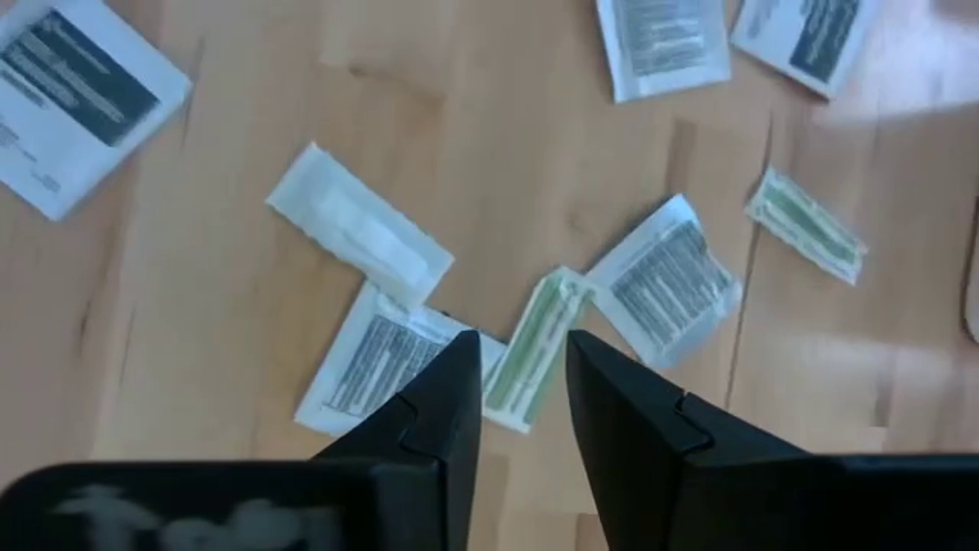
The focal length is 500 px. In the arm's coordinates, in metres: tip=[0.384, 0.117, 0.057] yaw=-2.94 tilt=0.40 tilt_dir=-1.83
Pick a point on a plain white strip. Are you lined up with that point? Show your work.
Plain white strip: at (363, 234)
Where the gripper would land: (480, 323)
Error right in the image ≈ -0.041 m
Error up in the image ≈ 0.031 m
Image right, in the arm's axes = (cos(yaw), sin(yaw)) = (cos(-2.94), sin(-2.94)) = (-0.980, -0.200)
Image up, in the arm's axes = (-sin(yaw), cos(yaw)) = (0.200, -0.980)
Move = error right × image right + error up × image up = -0.041 × (-0.980, -0.200) + 0.031 × (0.200, -0.980) = (0.046, -0.022) m
Goal = tip + move = (0.384, 0.117) + (0.046, -0.022) = (0.430, 0.095) m
Length of the move = √(0.046² + (-0.022)²) = 0.051 m
Lined up (within 0.02 m)? 0.051 ≥ 0.02, so no
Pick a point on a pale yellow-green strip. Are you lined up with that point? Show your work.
Pale yellow-green strip: at (534, 348)
Where the gripper would land: (480, 323)
Error right in the image ≈ 0.020 m
Error up in the image ≈ -0.009 m
Image right, in the arm's axes = (cos(yaw), sin(yaw)) = (cos(-2.94), sin(-2.94)) = (-0.980, -0.200)
Image up, in the arm's axes = (-sin(yaw), cos(yaw)) = (0.200, -0.980)
Move = error right × image right + error up × image up = 0.020 × (-0.980, -0.200) + (-0.009) × (0.200, -0.980) = (-0.021, 0.005) m
Goal = tip + move = (0.384, 0.117) + (-0.021, 0.005) = (0.363, 0.122) m
Length of the move = √((-0.021)² + 0.005²) = 0.022 m
Lined up (within 0.02 m)? 0.022 ≥ 0.02, so no
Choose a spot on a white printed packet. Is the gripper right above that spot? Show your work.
White printed packet: at (380, 365)
Where the gripper would land: (480, 323)
Error right in the image ≈ -0.035 m
Error up in the image ≈ -0.013 m
Image right, in the arm's axes = (cos(yaw), sin(yaw)) = (cos(-2.94), sin(-2.94)) = (-0.980, -0.200)
Image up, in the arm's axes = (-sin(yaw), cos(yaw)) = (0.200, -0.980)
Move = error right × image right + error up × image up = -0.035 × (-0.980, -0.200) + (-0.013) × (0.200, -0.980) = (0.032, 0.020) m
Goal = tip + move = (0.384, 0.117) + (0.032, 0.020) = (0.416, 0.137) m
Length of the move = √(0.032² + 0.020²) = 0.038 m
Lined up (within 0.02 m)? 0.038 ≥ 0.02, so no
